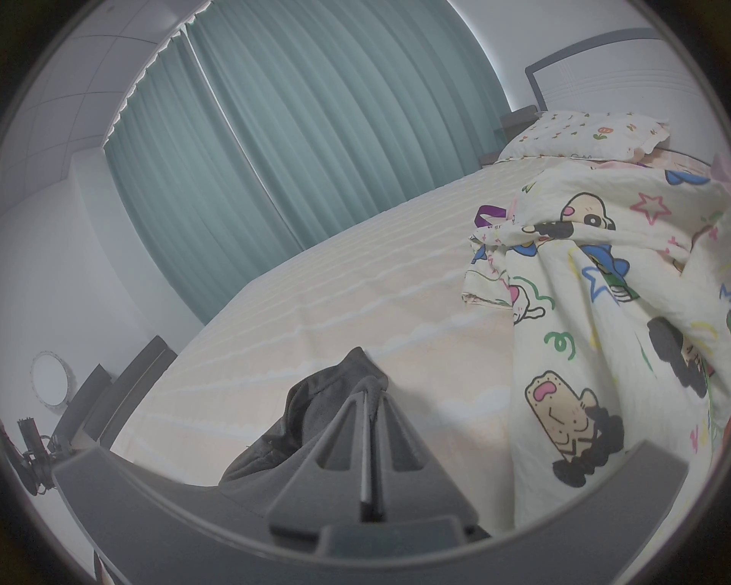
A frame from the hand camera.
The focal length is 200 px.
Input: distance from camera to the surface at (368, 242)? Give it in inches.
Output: about 20.9 inches
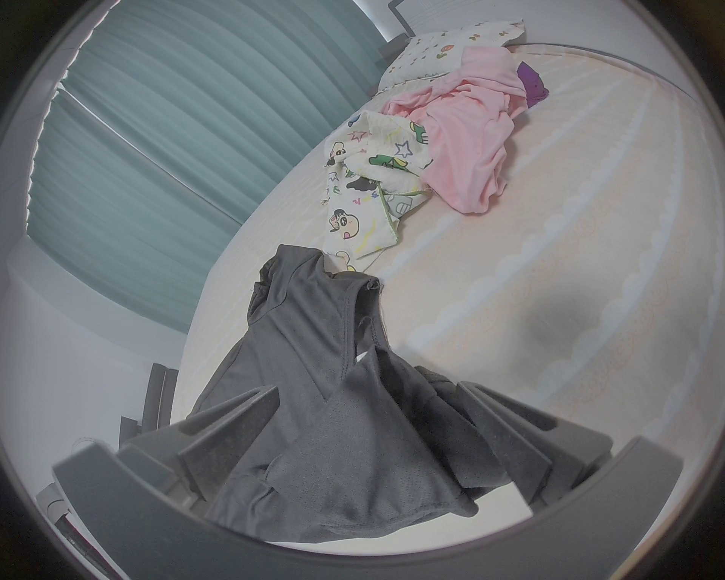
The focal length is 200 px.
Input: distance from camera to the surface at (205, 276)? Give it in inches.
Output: about 64.3 inches
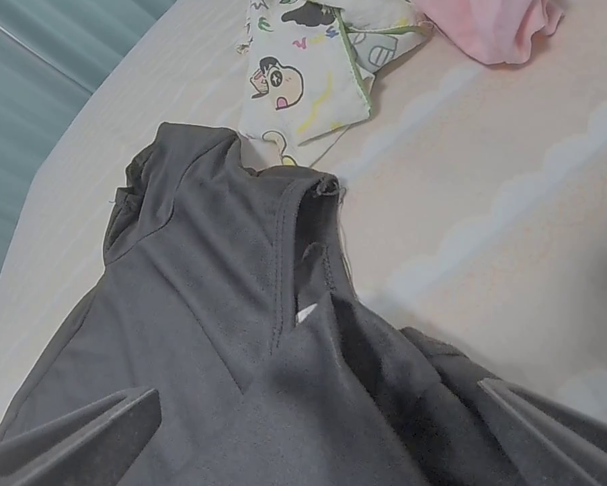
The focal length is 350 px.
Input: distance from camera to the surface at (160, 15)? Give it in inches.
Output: about 48.4 inches
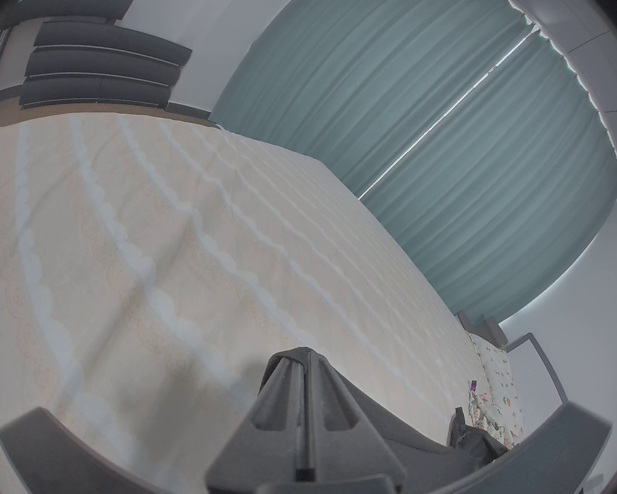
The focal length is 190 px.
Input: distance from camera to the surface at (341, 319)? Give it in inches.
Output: about 9.7 inches
